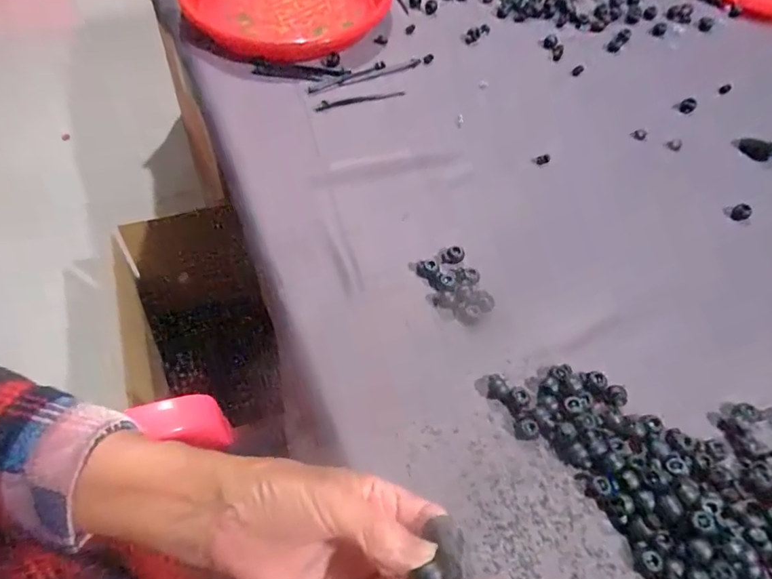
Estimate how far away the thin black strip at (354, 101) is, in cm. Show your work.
Endpoints: (313, 108), (404, 91)
Physical size ~ 10.2 cm
Apparent size = sqrt((404 - 313)**2 + (108 - 91)**2) = 93 px
Focal length ~ 520 px
Distance from the camera = focal length * physical size / apparent size = 520 * 10.2 / 93 = 57.0 cm
